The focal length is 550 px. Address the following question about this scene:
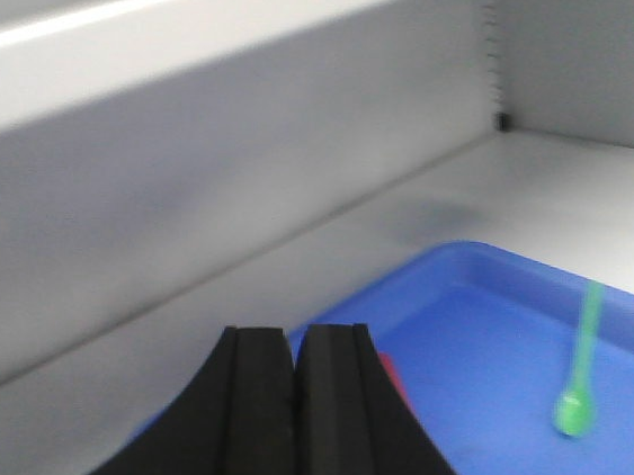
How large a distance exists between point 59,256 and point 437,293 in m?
0.326

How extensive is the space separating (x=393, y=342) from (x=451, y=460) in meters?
0.109

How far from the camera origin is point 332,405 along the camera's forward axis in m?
0.088

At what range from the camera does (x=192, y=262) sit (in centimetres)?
55.9

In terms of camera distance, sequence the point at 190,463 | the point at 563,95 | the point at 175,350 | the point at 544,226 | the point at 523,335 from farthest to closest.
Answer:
1. the point at 563,95
2. the point at 544,226
3. the point at 175,350
4. the point at 523,335
5. the point at 190,463

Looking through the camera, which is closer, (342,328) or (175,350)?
(342,328)

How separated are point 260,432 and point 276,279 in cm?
45.8

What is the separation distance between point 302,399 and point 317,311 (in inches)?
15.38

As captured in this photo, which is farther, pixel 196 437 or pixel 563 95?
pixel 563 95

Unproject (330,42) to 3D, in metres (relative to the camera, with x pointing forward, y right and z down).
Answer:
(0.578, 0.014, -0.204)

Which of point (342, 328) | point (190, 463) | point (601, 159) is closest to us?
point (190, 463)

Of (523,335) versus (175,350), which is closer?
(523,335)

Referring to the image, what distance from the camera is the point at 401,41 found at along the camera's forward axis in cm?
62.9

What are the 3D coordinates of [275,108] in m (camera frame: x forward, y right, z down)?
(0.563, -0.043, -0.131)

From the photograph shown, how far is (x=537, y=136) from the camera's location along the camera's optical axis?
0.710 meters

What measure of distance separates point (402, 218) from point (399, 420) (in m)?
0.518

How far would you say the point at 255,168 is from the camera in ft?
1.869

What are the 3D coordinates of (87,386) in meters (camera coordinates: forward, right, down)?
(0.459, -0.190, 0.123)

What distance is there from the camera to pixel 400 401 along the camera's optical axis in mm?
91

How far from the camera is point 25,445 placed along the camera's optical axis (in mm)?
412

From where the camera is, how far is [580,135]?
0.680 metres

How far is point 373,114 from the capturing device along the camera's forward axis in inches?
25.03

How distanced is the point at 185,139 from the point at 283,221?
0.145 metres
